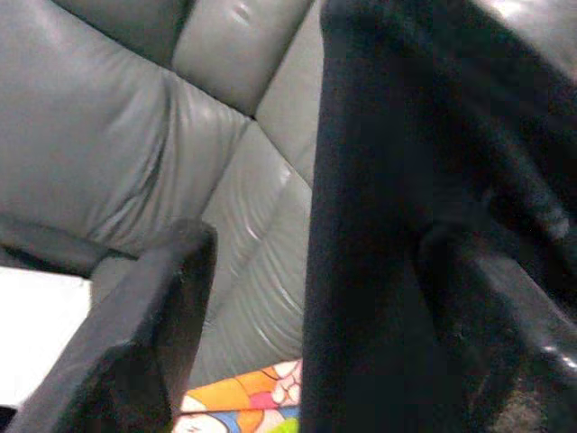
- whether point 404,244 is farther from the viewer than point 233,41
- no
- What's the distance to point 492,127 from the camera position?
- 3.4 inches
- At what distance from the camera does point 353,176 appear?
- 3.3 inches
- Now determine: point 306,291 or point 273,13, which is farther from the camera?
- point 273,13
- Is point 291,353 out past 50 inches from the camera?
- no
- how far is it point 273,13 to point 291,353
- 27.2 inches
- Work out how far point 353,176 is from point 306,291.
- 1.2 inches
